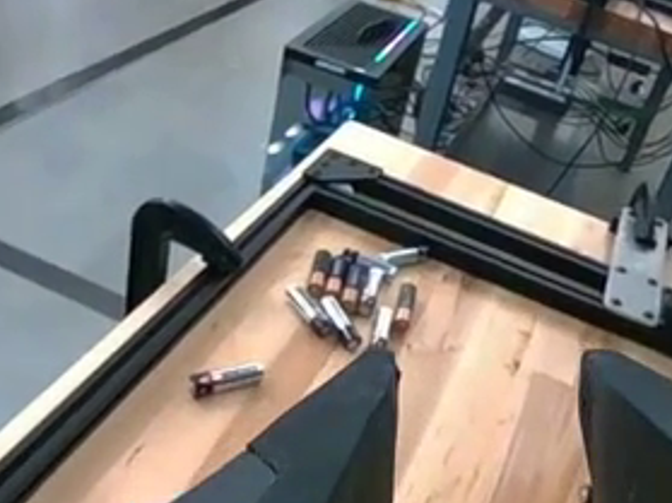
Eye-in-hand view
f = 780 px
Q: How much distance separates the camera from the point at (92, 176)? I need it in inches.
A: roughly 86.8 in
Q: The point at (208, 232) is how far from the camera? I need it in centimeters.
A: roughly 61.0 cm
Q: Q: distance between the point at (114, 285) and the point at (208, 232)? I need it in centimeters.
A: roughly 134.2 cm
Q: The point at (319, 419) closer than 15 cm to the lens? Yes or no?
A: yes
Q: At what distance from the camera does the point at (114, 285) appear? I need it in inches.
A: roughly 74.2 in
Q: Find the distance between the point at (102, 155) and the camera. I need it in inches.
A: roughly 90.6 in
